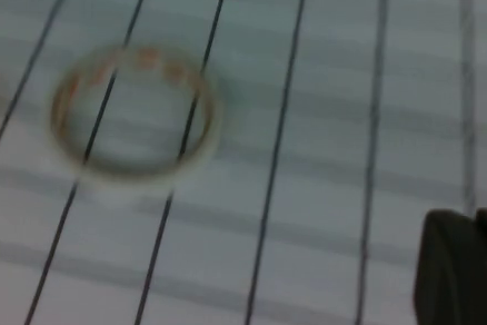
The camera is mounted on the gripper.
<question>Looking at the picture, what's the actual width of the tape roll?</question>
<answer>Edge to edge, the tape roll spans 8.9 centimeters.</answer>
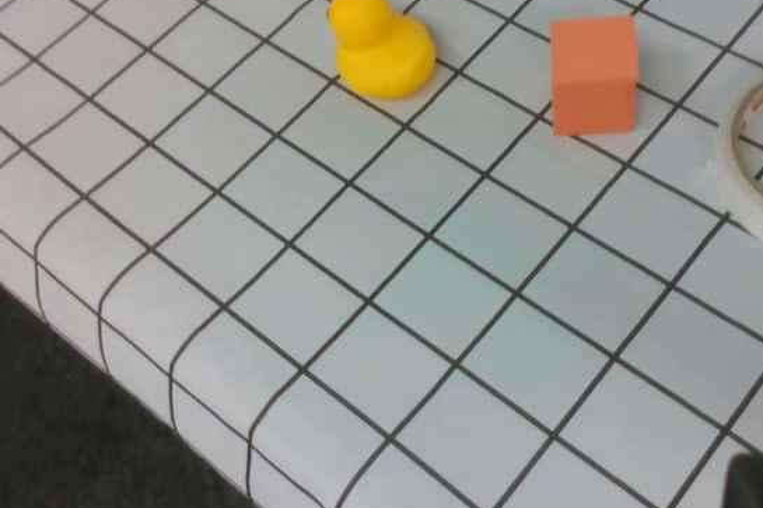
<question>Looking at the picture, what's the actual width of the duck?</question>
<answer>Edge to edge, the duck spans 5.5 centimeters.</answer>
